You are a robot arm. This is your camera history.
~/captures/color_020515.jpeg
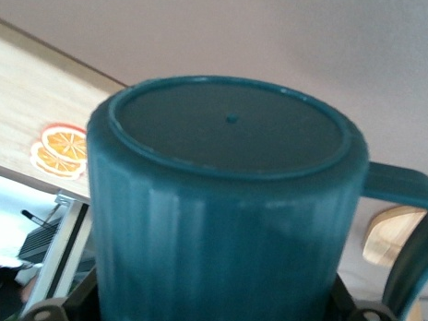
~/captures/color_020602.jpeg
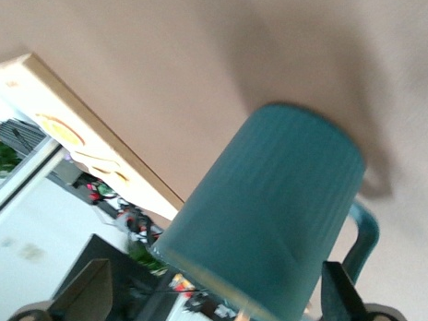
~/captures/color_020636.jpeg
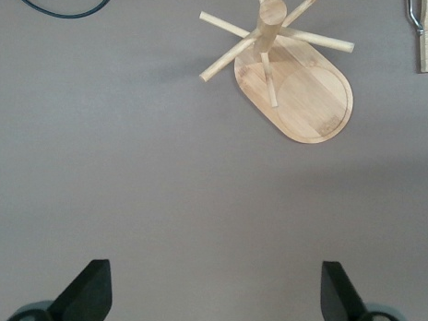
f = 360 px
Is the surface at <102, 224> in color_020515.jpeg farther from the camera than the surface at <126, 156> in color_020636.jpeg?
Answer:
Nope
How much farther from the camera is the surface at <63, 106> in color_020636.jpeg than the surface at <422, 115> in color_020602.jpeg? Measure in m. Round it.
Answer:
0.49
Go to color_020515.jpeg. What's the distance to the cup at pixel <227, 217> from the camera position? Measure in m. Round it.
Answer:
0.07
